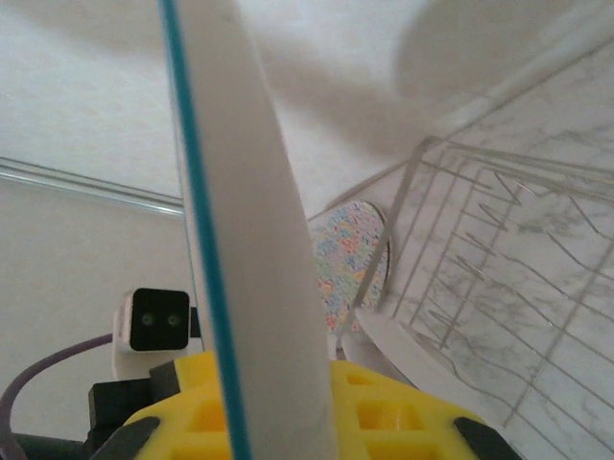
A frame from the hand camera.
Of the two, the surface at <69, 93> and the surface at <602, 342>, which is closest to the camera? surface at <602, 342>
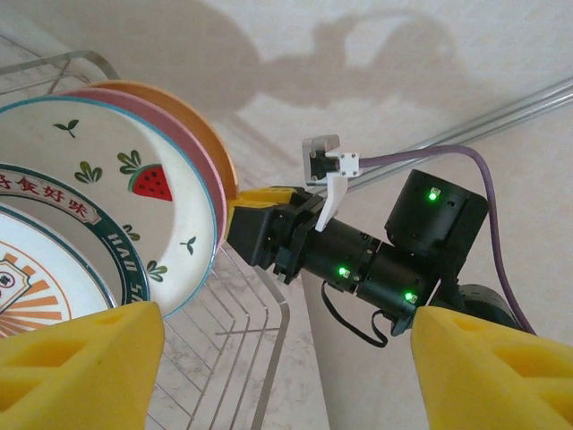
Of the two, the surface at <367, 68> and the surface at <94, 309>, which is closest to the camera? surface at <94, 309>
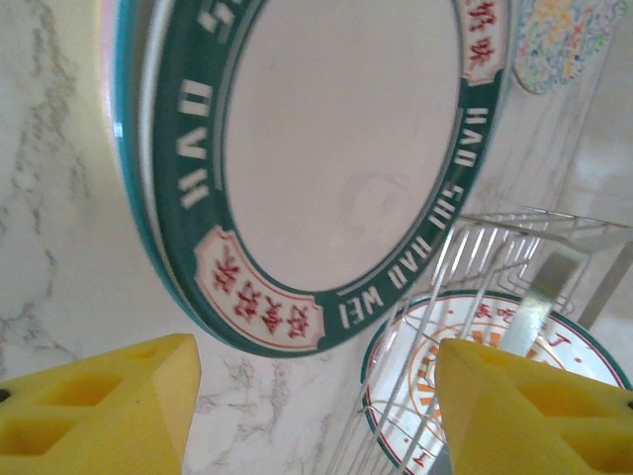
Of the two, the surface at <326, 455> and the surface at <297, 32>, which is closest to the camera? surface at <297, 32>
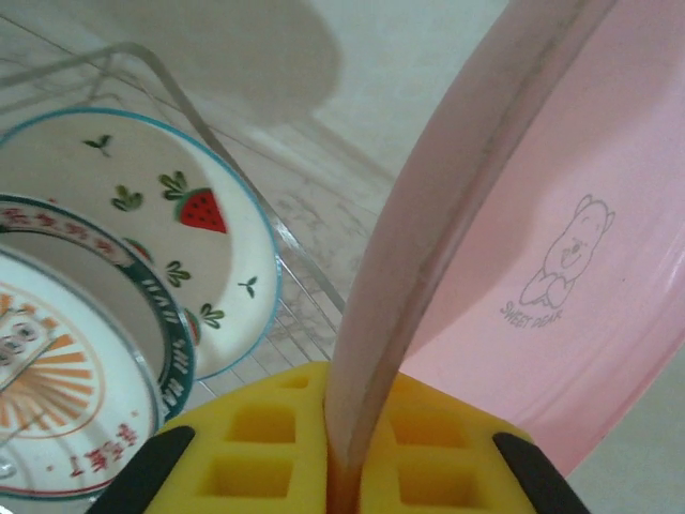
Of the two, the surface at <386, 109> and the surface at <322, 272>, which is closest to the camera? surface at <386, 109>
